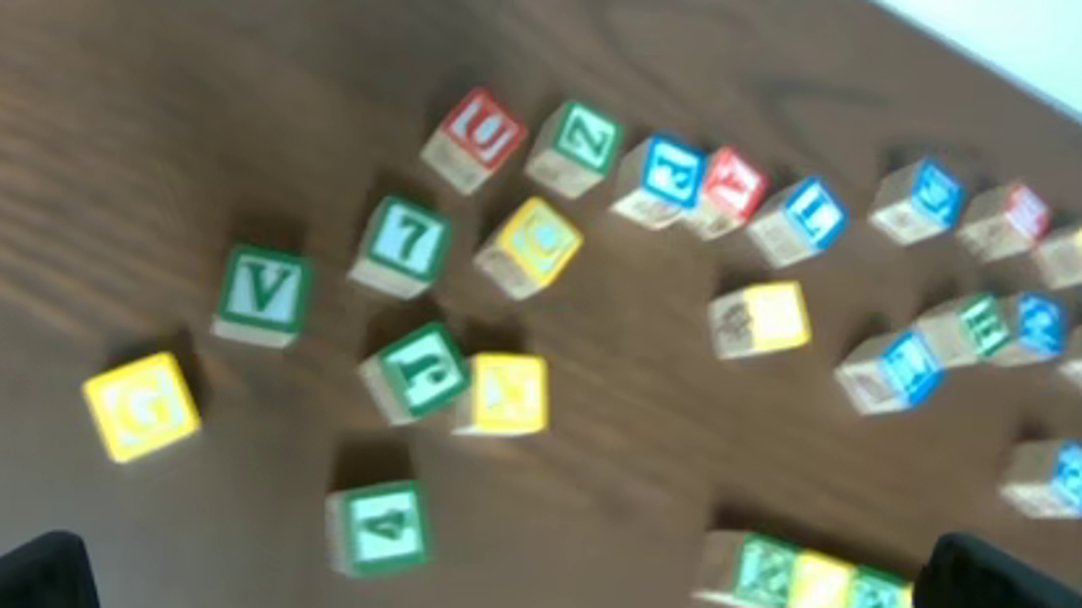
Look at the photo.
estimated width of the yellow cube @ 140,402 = 3 cm
